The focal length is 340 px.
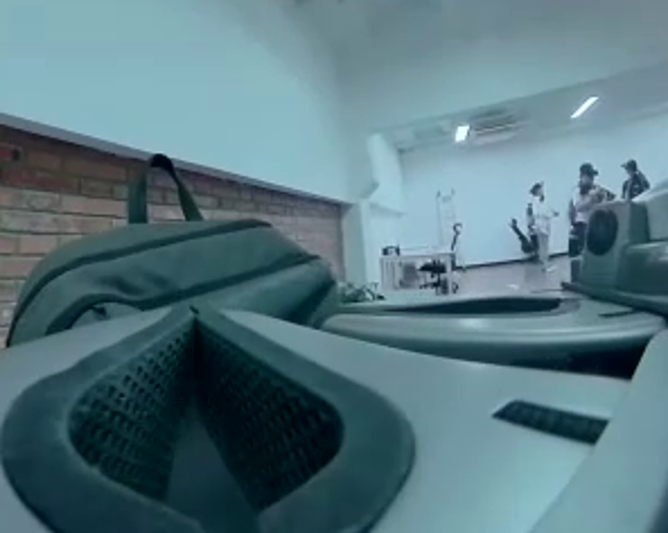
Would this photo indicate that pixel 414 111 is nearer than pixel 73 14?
No

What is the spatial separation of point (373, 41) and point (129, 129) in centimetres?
304.3

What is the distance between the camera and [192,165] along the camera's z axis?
1.128 m

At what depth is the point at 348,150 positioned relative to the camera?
10.830 ft

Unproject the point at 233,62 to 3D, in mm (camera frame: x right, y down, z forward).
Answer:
(-412, -929, 1339)

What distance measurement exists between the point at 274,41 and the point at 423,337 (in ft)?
7.195

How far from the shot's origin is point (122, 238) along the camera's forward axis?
0.222m

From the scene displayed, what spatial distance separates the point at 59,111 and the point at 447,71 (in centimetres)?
328.1

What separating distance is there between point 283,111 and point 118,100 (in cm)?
125.3

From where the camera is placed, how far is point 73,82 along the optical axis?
0.587 metres

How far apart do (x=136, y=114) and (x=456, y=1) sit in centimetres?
338.4

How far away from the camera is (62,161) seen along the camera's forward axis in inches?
27.07

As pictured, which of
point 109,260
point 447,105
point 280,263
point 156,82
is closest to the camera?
point 109,260

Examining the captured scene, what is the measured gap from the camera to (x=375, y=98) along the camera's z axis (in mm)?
3148

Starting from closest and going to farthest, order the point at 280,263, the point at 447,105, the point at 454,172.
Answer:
1. the point at 280,263
2. the point at 447,105
3. the point at 454,172

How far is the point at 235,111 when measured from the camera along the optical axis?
137.4 cm

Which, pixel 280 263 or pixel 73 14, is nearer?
pixel 280 263

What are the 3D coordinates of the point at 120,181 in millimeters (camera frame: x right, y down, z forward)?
(-652, -235, 903)

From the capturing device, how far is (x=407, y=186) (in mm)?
6319

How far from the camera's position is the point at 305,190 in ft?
7.131

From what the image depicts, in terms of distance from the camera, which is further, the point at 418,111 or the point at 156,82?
the point at 418,111

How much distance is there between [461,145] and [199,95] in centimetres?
586.8

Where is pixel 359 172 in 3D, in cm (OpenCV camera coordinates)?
(27.9, -88.2, 338.0)
